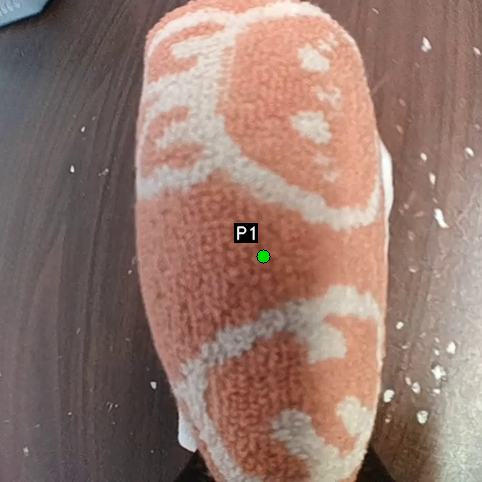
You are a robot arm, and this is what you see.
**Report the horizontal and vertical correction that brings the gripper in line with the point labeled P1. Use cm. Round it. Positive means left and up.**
+0, +6

